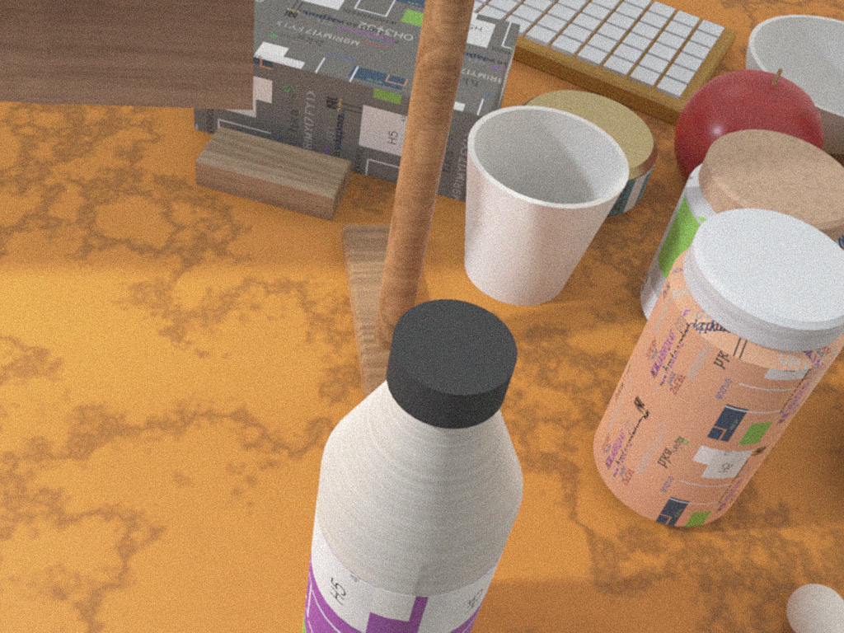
**Which is the closer of the two, the block located at (x=274, y=173) or the bottle located at (x=419, y=482)?**
The bottle.

**Please verify whether the lens is less than 1.2 m from the box located at (x=360, y=82). (Y/N)**
Y.

**Looking at this photo, what's the depth of the jar located at (x=722, y=364)? Use meters.**
0.334 m.

**I want to know how far point (x=379, y=139) is from the camera. Use meters.**
0.523 m.

**What is the distance between point (x=592, y=16) and the box located at (x=360, y=82), measured point to point? Use meters.**
0.248 m.

**Estimate how far from the lens point (x=485, y=207) is. Use meters.**
0.447 m.

